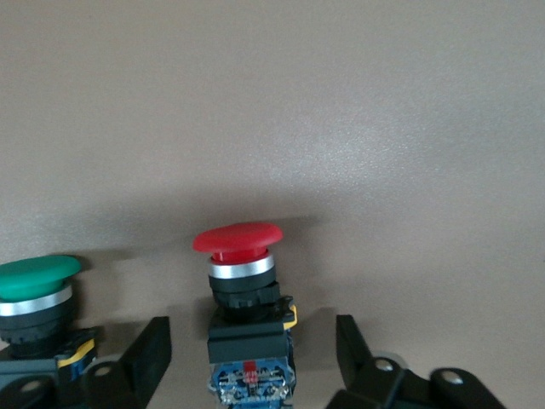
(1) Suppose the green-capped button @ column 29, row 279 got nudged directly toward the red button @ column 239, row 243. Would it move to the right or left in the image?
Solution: right
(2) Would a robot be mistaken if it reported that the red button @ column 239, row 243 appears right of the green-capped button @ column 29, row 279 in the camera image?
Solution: no
